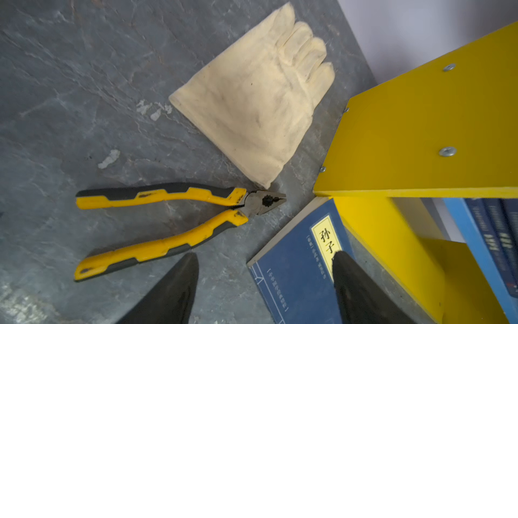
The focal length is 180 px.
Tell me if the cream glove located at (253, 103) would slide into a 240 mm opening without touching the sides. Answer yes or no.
yes

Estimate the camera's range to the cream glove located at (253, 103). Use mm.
215

